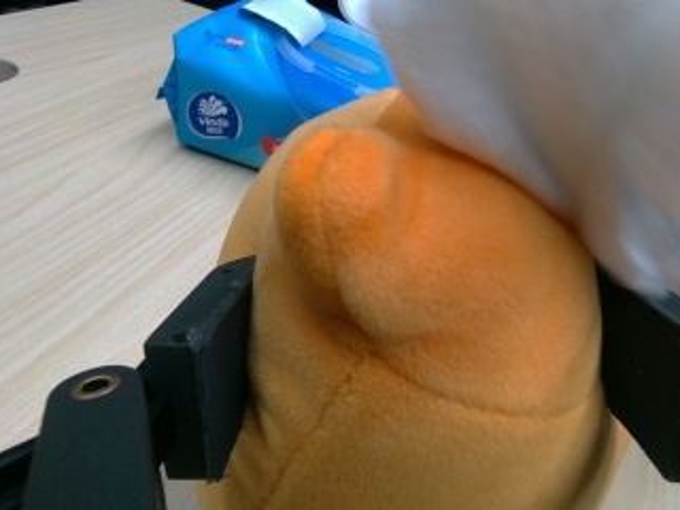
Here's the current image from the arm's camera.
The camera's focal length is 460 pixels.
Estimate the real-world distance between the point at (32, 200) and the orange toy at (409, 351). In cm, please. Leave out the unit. 24.9
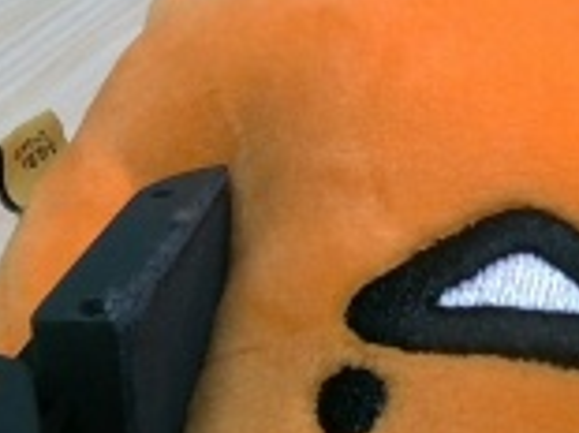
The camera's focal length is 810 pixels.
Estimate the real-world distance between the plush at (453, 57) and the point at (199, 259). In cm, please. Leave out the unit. 3.3
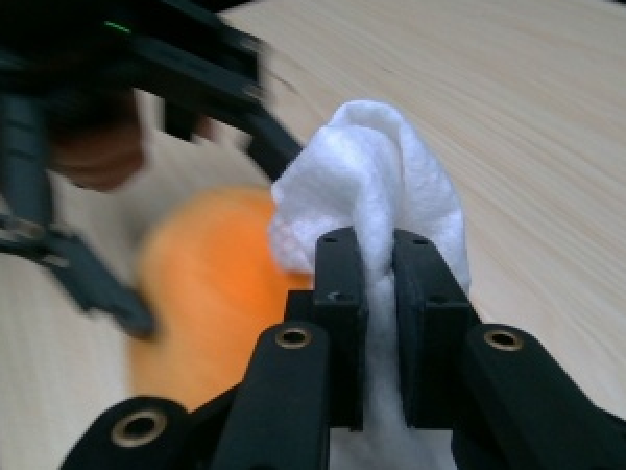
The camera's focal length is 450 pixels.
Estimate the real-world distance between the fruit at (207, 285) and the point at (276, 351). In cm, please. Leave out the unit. 5.1
